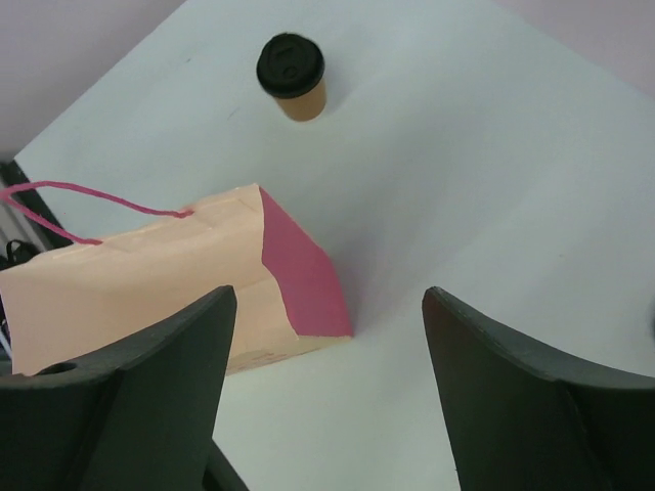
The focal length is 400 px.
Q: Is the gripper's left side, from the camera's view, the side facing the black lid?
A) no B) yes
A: B
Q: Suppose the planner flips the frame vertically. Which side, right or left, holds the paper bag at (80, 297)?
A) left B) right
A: A
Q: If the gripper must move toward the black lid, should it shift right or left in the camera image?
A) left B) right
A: A
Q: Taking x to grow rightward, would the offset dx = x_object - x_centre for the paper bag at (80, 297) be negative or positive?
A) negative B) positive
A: A
